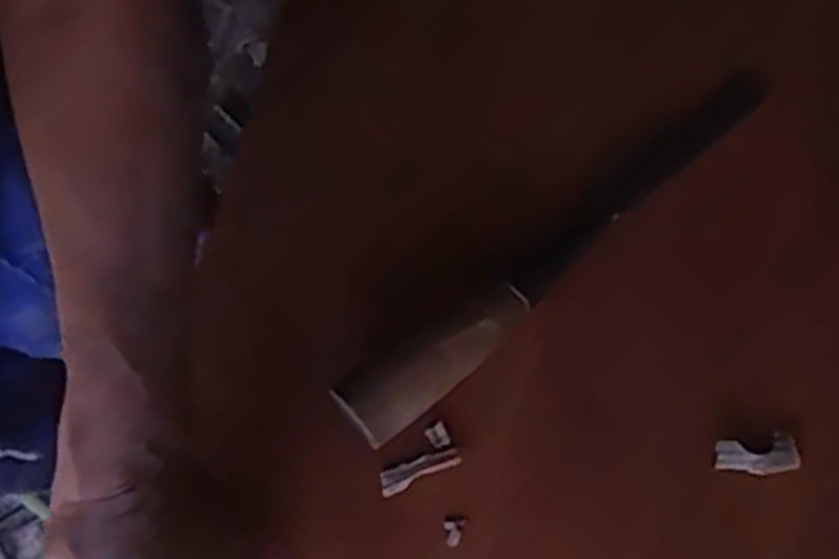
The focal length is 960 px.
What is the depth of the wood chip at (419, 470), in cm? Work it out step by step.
Edge pixels: (380, 487), (459, 451)
Actual size: about 4.3 cm
Size in the image = sqrt((459 - 380)^2 + (487 - 451)^2) = 87 px
Depth = focal length * actual size / size in the image = 960 * 4.3 / 87 = 47.4 cm
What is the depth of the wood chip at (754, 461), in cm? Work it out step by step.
Edge pixels: (713, 463), (799, 451)
Actual size: about 4.2 cm
Size in the image = sqrt((799 - 713)^2 + (463 - 451)^2) = 87 px
Depth = focal length * actual size / size in the image = 960 * 4.2 / 87 = 46.3 cm
